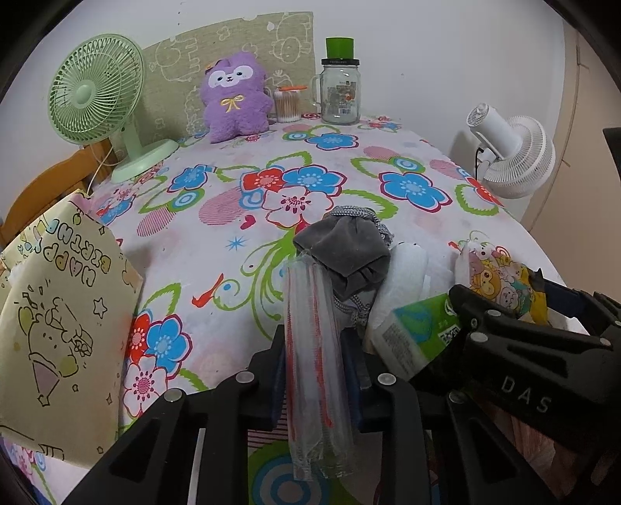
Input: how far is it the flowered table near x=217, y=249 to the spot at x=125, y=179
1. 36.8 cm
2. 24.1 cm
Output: 1
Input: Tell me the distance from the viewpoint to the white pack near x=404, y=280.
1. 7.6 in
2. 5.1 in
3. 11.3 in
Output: 2
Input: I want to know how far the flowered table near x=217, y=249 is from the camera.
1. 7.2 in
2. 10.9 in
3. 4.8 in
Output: 1
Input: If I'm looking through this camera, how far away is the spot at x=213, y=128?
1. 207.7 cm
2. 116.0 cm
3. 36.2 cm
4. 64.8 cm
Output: 3
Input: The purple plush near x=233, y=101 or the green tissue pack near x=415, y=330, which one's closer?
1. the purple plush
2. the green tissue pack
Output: 2
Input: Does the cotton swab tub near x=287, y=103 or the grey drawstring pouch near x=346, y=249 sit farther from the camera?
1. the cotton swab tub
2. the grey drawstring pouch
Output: 1
